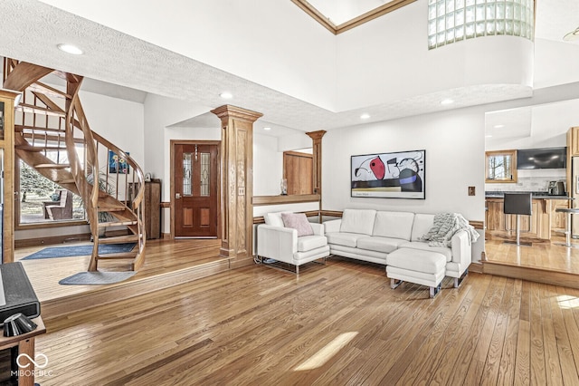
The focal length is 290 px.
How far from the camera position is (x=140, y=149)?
666 cm

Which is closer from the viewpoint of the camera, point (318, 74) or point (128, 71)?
point (128, 71)

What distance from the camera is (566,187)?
612 cm

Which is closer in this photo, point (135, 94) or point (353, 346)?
point (353, 346)

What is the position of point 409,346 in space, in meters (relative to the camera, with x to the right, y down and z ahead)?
(0.96, 1.23, 2.29)

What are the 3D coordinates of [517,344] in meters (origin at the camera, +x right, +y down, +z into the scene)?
(1.83, 1.22, 2.29)

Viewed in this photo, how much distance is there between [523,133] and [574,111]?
100 cm

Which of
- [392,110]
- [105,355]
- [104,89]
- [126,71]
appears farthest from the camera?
[104,89]

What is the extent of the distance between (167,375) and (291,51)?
3692mm

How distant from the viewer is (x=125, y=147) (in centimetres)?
640

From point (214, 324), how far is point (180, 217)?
3.95 metres

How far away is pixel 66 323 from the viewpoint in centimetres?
268

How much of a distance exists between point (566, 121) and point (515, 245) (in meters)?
3.41

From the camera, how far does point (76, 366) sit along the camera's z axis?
2025 millimetres

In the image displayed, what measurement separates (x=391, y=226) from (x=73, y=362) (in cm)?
426

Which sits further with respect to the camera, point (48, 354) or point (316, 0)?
point (316, 0)

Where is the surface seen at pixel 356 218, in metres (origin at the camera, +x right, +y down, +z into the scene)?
(1.22, 0.47, 5.18)

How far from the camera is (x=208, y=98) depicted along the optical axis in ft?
12.8

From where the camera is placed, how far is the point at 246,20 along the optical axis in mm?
3180

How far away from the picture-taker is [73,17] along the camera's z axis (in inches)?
80.1

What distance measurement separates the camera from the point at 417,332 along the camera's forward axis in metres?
2.52

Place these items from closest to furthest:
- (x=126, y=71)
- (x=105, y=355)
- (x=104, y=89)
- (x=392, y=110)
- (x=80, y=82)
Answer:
(x=105, y=355), (x=126, y=71), (x=80, y=82), (x=392, y=110), (x=104, y=89)

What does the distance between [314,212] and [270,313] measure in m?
3.32
